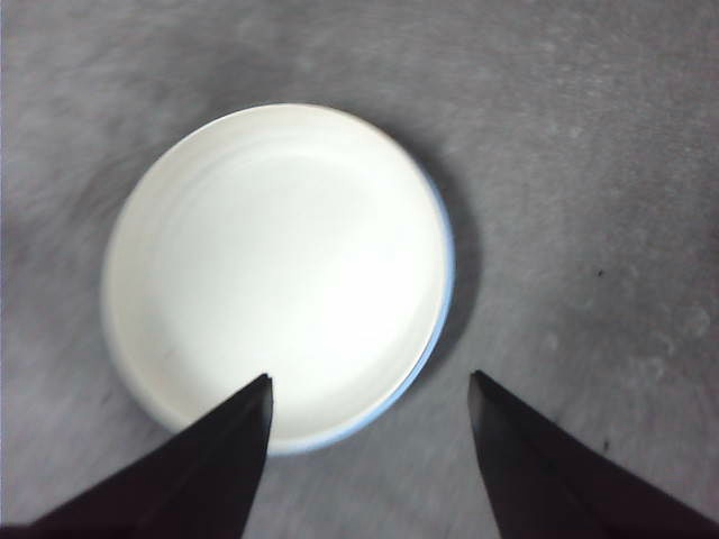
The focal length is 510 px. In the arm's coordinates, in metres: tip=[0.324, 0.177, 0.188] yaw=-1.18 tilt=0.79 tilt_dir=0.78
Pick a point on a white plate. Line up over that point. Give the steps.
White plate: at (275, 271)
Going straight down, the gripper lands at: (477, 423)
Offset right in the image ≈ -0.113 m
Offset up in the image ≈ 0.090 m
Image right, in the arm's axes = (cos(yaw), sin(yaw)) = (cos(-1.18), sin(-1.18)) = (0.381, -0.925)
Image up, in the arm's axes = (-sin(yaw), cos(yaw)) = (0.925, 0.381)
Move = offset right × image right + offset up × image up = -0.113 × (0.381, -0.925) + 0.090 × (0.925, 0.381) = (0.040, 0.139) m
New position = tip + move = (0.324, 0.177) + (0.040, 0.139) = (0.364, 0.316) m
Length of the move = √(0.040² + 0.139²) = 0.145 m
Lined up before the move (within 0.02 m)? 0.145 ≥ 0.02, so no
